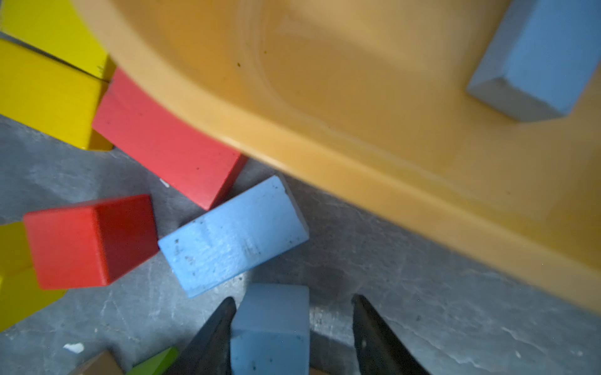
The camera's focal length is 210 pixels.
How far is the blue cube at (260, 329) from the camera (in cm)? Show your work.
Real size ≈ 2.9 cm
Edges: (230, 329), (310, 329)
Size in the image = 310 - 230 = 80 px
Distance = focal length · real size / size in the image = 210 · 2.9 / 80 = 7.6 cm
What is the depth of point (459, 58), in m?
0.086
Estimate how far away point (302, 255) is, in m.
0.103
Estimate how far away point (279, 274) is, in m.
0.105
